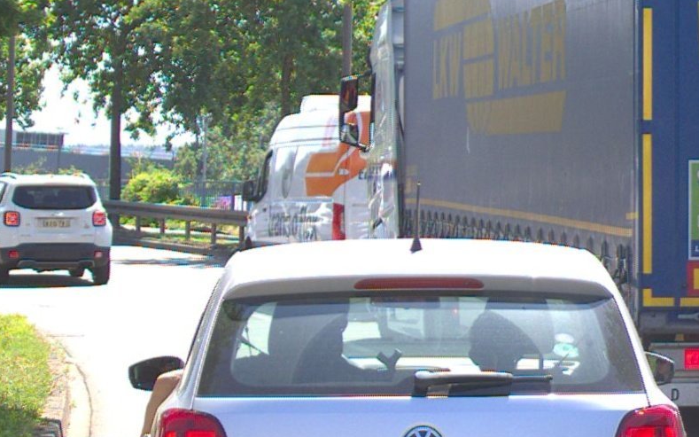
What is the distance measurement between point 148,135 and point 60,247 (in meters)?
24.9

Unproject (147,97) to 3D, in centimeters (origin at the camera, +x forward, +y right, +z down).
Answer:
(7114, -468, -279)

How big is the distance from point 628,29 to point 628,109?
0.49 meters

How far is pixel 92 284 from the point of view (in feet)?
147

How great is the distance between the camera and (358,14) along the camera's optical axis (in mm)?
57293

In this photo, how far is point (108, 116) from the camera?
2792 inches

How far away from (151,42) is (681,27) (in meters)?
53.0

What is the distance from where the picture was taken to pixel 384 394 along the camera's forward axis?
9.53 meters

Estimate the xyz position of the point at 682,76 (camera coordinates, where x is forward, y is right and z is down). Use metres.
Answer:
(17.50, 1.93, -0.81)

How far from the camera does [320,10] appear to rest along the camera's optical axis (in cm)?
5688

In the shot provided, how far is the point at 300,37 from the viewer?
57.5 meters

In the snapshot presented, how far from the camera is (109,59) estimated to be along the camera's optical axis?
240 feet

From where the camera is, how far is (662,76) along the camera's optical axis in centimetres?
1734

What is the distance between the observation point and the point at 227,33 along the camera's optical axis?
59.0 meters

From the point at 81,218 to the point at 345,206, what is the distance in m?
7.30

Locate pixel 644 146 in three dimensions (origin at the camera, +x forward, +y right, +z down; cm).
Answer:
(1813, 176, -43)
